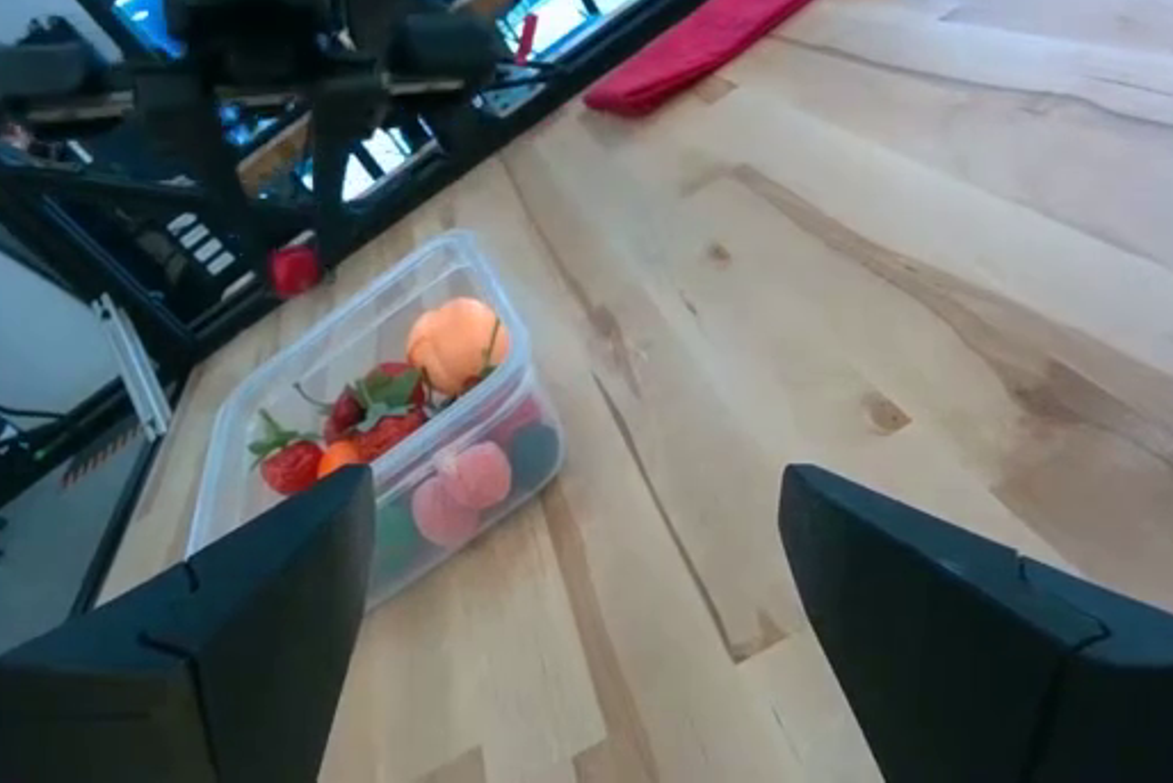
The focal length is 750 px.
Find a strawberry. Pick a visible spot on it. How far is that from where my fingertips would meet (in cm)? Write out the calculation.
Where the fingertips would meet: at (604, 498), depth ≈ 10.9 cm
Strawberry: at (286, 453), depth ≈ 36.3 cm
Forward = object depth - fingertip depth = 36.3 - 10.9 = 25.4 cm
Right of the fingertips ≈ -13.0 cm
Down from the fingertips ≈ 2.1 cm
Distance = √(forward² + right² + down²) = √(25.4² + (-13.0)² + 2.1²) = 28.6 cm
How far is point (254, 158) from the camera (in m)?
1.701
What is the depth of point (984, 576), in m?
0.072
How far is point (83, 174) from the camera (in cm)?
65.2
